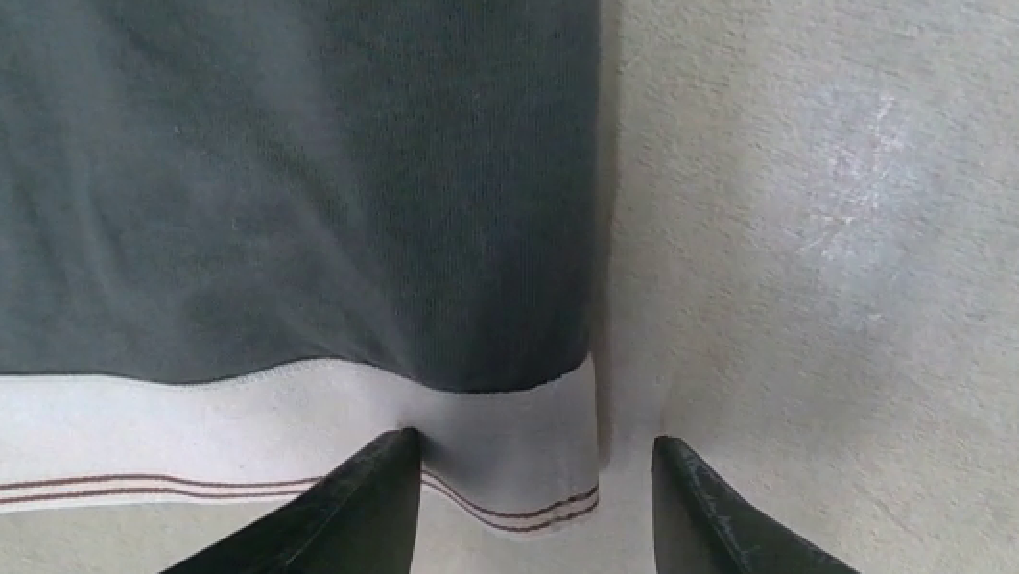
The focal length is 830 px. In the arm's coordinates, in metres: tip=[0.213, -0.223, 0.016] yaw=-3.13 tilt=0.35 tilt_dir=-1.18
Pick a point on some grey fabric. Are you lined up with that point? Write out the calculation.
Grey fabric: pixel (177, 85)
Going straight down, the gripper lands at: (535, 441)
Gap right in the picture ≈ -0.054 m
Gap up in the picture ≈ 0.062 m
Picture right, in the arm's axes = (cos(yaw), sin(yaw)) = (cos(-3.13), sin(-3.13)) = (-1.000, -0.012)
Picture up, in the arm's axes = (-sin(yaw), cos(yaw)) = (0.012, -1.000)
Move = gap right * picture right + gap up * picture up = -0.054 * (-1.000, -0.012) + 0.062 * (0.012, -1.000) = (0.055, -0.061) m
Goal = tip + move = (0.213, -0.223) + (0.055, -0.061) = (0.268, -0.284) m
Distance to move = sqrt(0.055^2 + (-0.061)^2) = 0.082 m
Lined up (within 0.02 m)? 0.082 >= 0.02, so no
